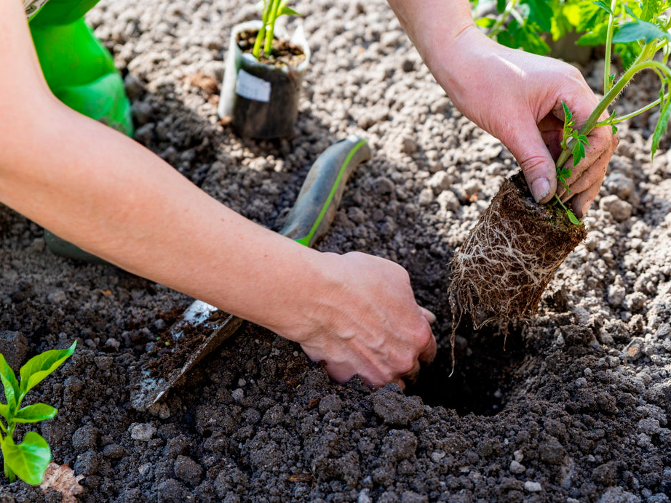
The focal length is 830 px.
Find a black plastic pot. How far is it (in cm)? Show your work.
Location: (261, 89)
Edge pixels: (260, 21), (260, 137)
Apparent span = 137 - 21 = 116 px
Real span ≈ 10.2 cm
Depth = focal length * real span / apparent span = 830 * 10.2 / 116 = 73.0 cm
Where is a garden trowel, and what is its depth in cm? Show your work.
Location: (223, 326)
Edge pixels: (134, 408), (364, 141)
Apparent span = sqrt((364 - 134)^2 + (408 - 141)^2) = 352 px
Real span ≈ 25.4 cm
Depth = focal length * real span / apparent span = 830 * 25.4 / 352 = 59.9 cm
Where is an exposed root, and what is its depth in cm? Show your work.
Location: (509, 257)
Edge pixels: (453, 360), (545, 204)
Apparent span = sqrt((545 - 453)^2 + (360 - 204)^2) = 181 px
Real span ≈ 12.4 cm
Depth = focal length * real span / apparent span = 830 * 12.4 / 181 = 56.9 cm
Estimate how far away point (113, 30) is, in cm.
84.0
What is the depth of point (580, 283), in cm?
63.1
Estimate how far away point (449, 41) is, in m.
0.588
